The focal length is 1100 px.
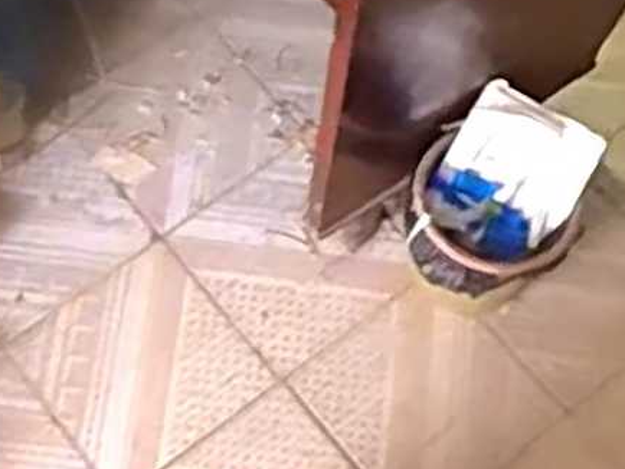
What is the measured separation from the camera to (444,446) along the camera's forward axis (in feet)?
5.22

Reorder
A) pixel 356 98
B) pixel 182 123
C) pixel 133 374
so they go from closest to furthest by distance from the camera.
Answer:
pixel 356 98
pixel 133 374
pixel 182 123

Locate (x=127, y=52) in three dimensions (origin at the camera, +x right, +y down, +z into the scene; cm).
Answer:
(-30.0, -29.3, 179.0)

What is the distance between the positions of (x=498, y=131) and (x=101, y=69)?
0.65 m

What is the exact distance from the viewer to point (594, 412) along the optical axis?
164.3cm

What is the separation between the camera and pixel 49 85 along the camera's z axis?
172.3cm

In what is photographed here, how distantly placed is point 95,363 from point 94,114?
412 mm

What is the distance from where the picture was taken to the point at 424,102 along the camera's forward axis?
1498 millimetres

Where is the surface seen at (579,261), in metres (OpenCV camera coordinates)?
(0.406, 0.043, 1.729)

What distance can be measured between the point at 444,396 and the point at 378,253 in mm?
240

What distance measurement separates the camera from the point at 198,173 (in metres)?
1.75

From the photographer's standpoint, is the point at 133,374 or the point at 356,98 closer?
the point at 356,98

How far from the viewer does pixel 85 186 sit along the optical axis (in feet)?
5.64

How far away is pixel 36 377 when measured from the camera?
1.60m

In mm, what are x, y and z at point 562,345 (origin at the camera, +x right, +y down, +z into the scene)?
(370, 168, 1666)

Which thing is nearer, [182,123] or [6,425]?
[6,425]

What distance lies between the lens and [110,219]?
67.09 inches

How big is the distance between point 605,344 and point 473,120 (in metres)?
0.41

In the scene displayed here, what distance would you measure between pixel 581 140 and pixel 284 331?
19.50 inches

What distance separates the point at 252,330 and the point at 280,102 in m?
0.39

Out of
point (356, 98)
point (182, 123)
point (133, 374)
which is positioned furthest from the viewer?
point (182, 123)

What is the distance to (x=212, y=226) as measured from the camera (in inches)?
67.16

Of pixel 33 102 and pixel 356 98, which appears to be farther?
pixel 33 102
